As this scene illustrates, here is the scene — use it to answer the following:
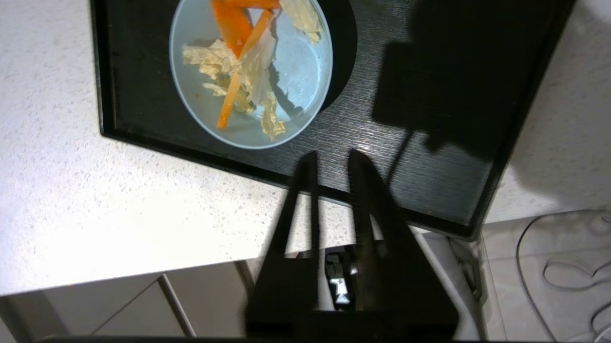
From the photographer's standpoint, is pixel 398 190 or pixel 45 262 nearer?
pixel 398 190

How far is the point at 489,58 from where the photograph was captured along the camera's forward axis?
0.675ft

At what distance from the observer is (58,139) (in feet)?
1.108

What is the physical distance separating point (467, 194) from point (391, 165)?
0.193 feet

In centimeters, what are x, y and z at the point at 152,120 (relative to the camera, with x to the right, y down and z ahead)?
(-14.3, -4.8, 29.5)

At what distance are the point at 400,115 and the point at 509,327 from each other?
1297 millimetres

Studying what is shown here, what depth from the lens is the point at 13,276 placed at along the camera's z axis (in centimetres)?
44.1

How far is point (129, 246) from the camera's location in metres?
0.351

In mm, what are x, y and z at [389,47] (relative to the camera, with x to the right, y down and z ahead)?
(60, -88, 221)

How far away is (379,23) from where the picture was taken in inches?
8.55

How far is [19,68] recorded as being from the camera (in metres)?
0.324

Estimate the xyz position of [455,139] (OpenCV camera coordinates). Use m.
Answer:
(0.108, -0.023, 0.224)

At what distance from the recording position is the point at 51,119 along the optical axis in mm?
332

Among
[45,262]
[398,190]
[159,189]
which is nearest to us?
[398,190]

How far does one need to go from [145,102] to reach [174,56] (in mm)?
80

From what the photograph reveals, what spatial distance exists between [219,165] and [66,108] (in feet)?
0.598

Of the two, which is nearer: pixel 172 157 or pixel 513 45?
pixel 513 45

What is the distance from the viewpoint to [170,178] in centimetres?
30.5

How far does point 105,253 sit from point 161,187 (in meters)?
0.135

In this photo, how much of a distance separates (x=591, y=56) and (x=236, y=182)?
269 millimetres

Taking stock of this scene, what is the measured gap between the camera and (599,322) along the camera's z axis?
1.034m

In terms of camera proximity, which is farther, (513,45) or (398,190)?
(398,190)

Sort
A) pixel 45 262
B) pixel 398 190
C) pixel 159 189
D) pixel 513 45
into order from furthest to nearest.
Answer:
1. pixel 45 262
2. pixel 159 189
3. pixel 398 190
4. pixel 513 45
